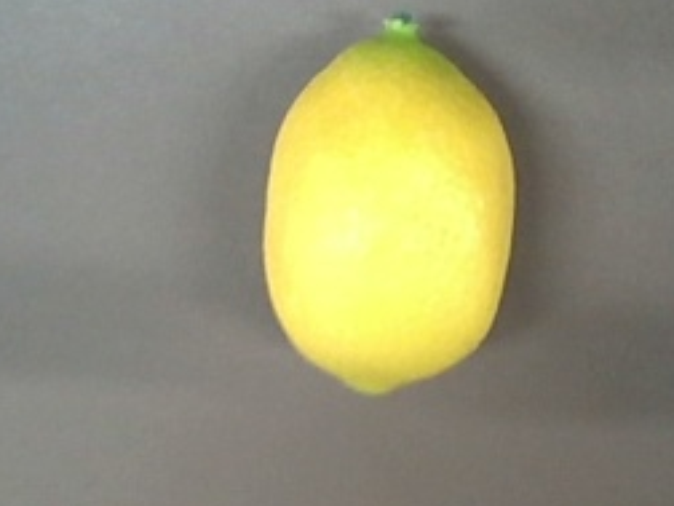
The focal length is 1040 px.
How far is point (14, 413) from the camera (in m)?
0.321
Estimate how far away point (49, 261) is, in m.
0.302
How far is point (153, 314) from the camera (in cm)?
30.6
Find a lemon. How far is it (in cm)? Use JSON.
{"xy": [391, 167], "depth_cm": 23.5}
